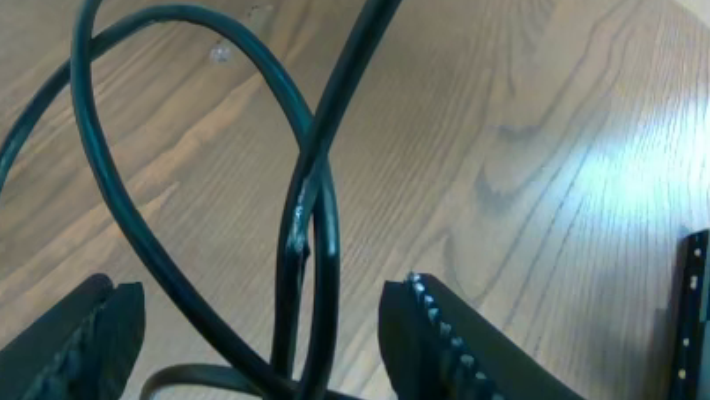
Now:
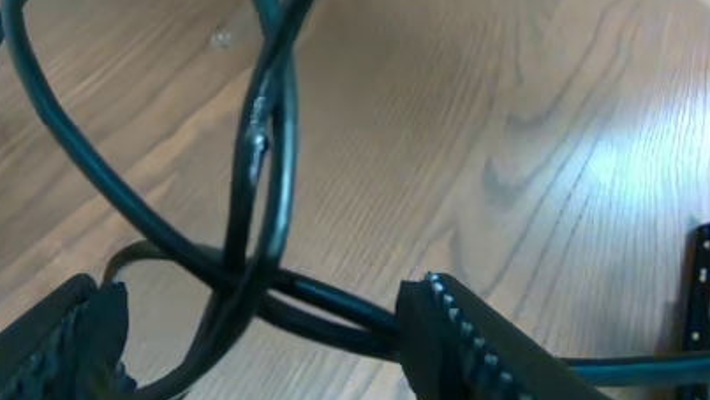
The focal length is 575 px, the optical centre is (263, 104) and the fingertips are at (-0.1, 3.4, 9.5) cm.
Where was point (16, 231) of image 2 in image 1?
[24, 237]
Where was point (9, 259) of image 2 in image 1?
[17, 264]
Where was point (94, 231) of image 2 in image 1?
[96, 238]
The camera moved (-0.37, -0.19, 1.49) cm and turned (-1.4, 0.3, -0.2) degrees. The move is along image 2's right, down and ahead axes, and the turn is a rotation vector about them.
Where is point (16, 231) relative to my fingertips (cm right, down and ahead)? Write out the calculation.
Match in image 1: (24, 237)
Lens distortion: small
With the camera's turn undone = (24, 237) rotated by (1.4, -0.3, 0.2) degrees = (21, 222)
Disparity in y = 222 - 231 = -9 px, too small to triangulate
Estimated depth ≈ 32.1 cm
Right of the camera ≈ -13.9 cm
Down from the camera ≈ 7.2 cm
From the fingertips = (right, down, depth) - fingertips = (-13.9, 7.2, 32.1) - (-0.1, 3.4, 9.5) = (-13.8, 3.8, 22.6) cm
Would closing now pinch that exact spot? no
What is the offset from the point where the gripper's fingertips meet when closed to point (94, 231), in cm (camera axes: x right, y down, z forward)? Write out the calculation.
Match in image 1: (96, 238)
Lens distortion: small
With the camera's turn undone = (96, 238) rotated by (1.4, -0.3, 0.2) degrees = (93, 223)
Disparity in y = 223 - 231 = -8 px, too small to triangulate
Estimated depth ≈ 33.5 cm
Right of the camera = (x - centre x) * depth / focal length = (94 - 263) * 33.5 / 575 = -9.8 cm
Down from the camera = (y - centre y) * depth / focal length = (231 - 104) * 33.5 / 575 = 7.4 cm
From the fingertips = (right, down, depth) - fingertips = (-9.8, 7.4, 33.5) - (-0.1, 3.4, 9.5) = (-9.7, 4.0, 24.0) cm
Would closing now pinch that exact spot? no
